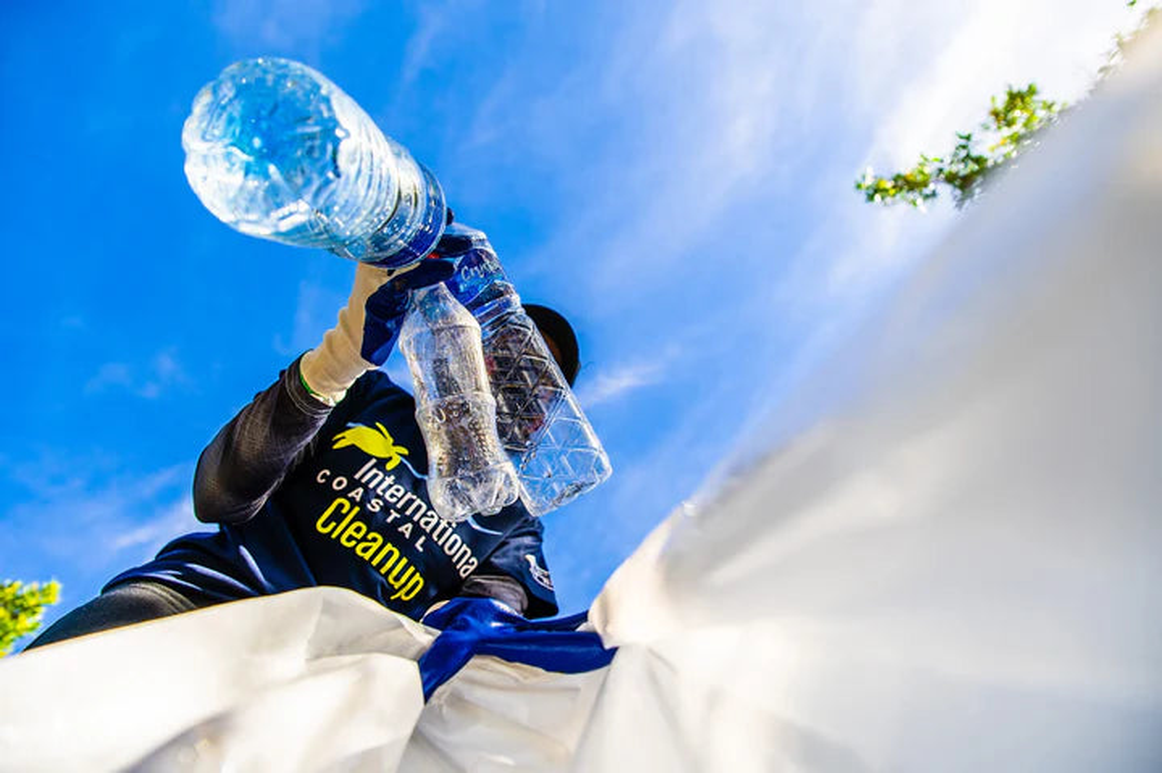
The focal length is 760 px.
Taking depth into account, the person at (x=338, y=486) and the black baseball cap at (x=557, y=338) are thirty-nine centimetres apart.
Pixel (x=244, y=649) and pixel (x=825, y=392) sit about forty-eight centimetres from each other.
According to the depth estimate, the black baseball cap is one hundred seventeen centimetres from the camera.
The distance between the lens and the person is ninety-nine centimetres.
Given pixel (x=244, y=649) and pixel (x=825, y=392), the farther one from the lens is pixel (x=244, y=649).
